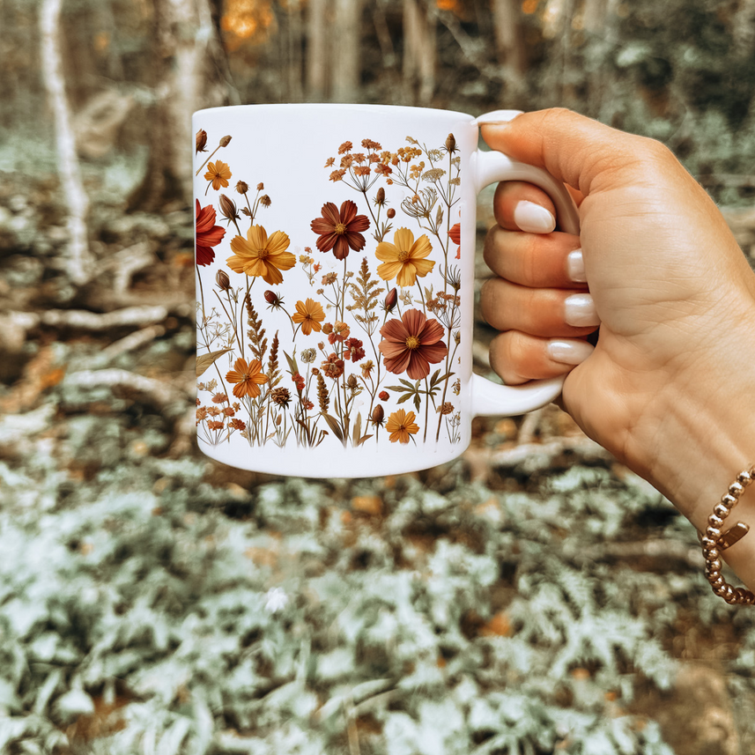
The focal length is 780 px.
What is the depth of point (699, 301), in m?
0.239
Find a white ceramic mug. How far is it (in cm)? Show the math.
Position in the image: (344, 287)
Edge pixels: (344, 108), (344, 475)
Span in pixels = 475 - 108 = 367 px
Physical span ≈ 9.7 cm
Depth = focal length · physical span / span in pixels = 780 · 9.7 / 367 = 20.6 cm
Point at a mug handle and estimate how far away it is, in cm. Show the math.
Position in the image: (565, 223)
Edge pixels: (512, 413), (514, 113)
Span in pixels = √((514 - 512)² + (413 - 113)²) = 300 px
Physical span ≈ 9.2 cm
Depth = focal length · physical span / span in pixels = 780 · 9.2 / 300 = 23.9 cm
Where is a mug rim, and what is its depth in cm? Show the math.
Position in the image: (315, 110)
Edge pixels: (196, 110), (471, 115)
Span in pixels = √((471 - 196)² + (115 - 110)²) = 275 px
Physical span ≈ 7.1 cm
Depth = focal length · physical span / span in pixels = 780 · 7.1 / 275 = 20.1 cm
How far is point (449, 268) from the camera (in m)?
0.216
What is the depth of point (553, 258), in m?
0.261
